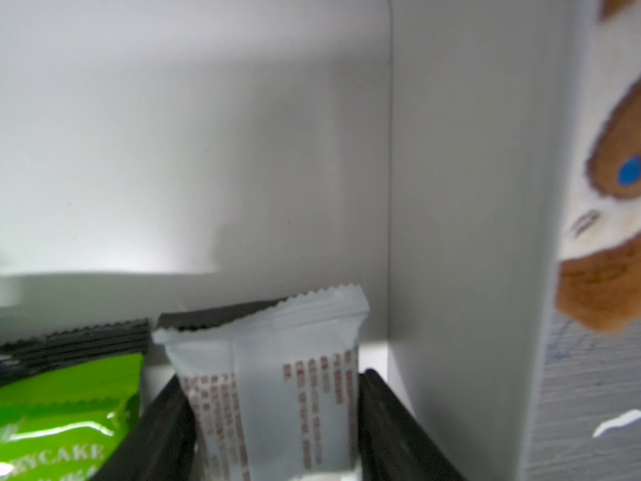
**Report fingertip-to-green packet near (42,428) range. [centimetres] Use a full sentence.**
The green packet near (42,428) lies roughly 6.4 cm from the fingertips.

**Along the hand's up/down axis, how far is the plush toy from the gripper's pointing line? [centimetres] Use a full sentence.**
To bring the jaws onto the plush toy vertically in the wrist view, the gripper should travel 6.5 cm up.

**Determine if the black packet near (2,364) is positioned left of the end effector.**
yes

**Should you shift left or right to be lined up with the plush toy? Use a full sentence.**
To center on the plush toy, the arm must translate right.

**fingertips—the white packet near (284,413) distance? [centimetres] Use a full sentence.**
Right now, the white packet near (284,413) is 1.9 cm from the gripper tips.

